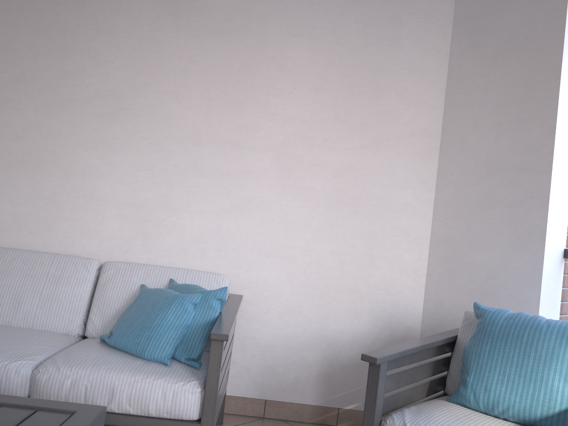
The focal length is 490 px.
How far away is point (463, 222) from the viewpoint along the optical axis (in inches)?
103

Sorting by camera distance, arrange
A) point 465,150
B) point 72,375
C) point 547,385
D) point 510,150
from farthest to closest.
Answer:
point 465,150
point 510,150
point 72,375
point 547,385

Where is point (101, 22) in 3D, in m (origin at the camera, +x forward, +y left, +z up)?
(2.76, 1.02, 1.07)

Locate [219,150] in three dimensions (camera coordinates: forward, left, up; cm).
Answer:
(273, 36, 35)

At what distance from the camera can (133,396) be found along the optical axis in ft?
6.09

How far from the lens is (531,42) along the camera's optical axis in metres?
2.49

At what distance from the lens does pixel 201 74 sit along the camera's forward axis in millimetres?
2752

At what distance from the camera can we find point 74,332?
237cm

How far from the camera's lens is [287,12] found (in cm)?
278

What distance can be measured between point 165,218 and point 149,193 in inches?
6.6

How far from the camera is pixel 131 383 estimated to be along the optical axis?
1869mm

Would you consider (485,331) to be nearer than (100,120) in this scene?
Yes

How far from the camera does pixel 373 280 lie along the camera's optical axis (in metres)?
2.72

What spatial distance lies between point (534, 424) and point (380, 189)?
1.38 meters

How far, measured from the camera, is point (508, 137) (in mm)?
2512

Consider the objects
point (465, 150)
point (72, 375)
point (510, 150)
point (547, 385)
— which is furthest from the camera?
point (465, 150)

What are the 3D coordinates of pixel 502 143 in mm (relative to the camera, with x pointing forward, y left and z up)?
(2529, -1122, 355)

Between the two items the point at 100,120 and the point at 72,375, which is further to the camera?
the point at 100,120

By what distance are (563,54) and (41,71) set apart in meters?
2.72

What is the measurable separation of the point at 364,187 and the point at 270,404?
1.29 meters

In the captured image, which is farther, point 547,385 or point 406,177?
point 406,177

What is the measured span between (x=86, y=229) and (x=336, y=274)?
140cm

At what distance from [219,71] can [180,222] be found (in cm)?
87
